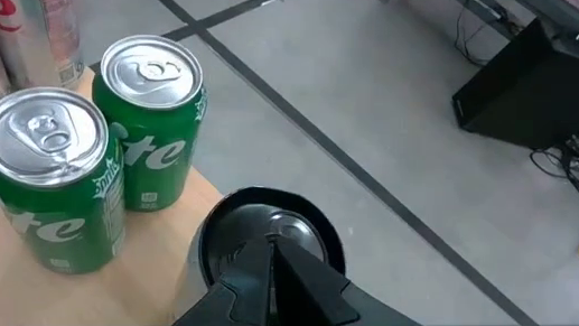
the green can located at x=50, y=163 real width (metres) ... 0.06
distance camera to the green can located at x=50, y=163 (metres) ... 0.16
